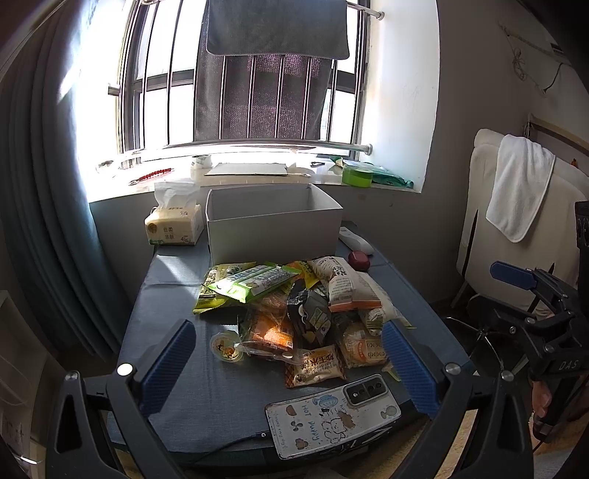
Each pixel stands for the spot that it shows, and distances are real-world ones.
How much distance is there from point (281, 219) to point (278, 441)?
0.367 m

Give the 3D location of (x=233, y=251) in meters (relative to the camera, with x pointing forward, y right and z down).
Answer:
(0.427, -0.109, -0.007)

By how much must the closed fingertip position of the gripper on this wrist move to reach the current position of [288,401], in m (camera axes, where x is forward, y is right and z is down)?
(0.103, -0.003, 0.141)

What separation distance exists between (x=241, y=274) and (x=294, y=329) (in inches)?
4.53

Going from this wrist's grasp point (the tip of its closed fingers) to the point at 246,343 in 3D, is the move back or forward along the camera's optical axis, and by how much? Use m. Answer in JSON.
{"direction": "forward", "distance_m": 0.123}

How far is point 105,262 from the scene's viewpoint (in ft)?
1.756

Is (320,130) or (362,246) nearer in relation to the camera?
(362,246)

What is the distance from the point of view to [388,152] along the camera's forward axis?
90.5cm

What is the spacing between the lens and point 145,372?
63 millimetres

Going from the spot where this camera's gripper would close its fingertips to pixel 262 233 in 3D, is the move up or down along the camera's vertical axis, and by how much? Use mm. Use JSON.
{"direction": "up", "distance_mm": 77}

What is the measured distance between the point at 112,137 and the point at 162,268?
2.473 feet

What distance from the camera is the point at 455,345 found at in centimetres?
30.8

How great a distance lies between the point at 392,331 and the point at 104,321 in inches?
32.92

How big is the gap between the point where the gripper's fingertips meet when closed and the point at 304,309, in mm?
158

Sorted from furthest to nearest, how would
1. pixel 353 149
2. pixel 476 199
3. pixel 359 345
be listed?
pixel 353 149 > pixel 476 199 > pixel 359 345

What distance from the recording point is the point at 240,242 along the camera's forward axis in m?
0.423

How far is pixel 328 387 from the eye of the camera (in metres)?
0.261

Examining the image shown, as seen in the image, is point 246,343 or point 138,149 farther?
point 138,149

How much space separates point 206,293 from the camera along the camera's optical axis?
0.351 metres

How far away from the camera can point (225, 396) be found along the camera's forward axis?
23.7cm

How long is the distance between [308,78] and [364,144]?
471mm

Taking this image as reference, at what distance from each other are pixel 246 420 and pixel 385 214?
75.9cm

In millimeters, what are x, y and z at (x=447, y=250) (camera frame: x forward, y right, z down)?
(948, 792, -23)

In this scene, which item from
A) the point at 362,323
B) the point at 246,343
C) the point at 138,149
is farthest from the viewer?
the point at 138,149

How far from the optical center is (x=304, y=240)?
478mm

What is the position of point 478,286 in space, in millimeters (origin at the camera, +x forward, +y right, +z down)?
(692, 778, 127)
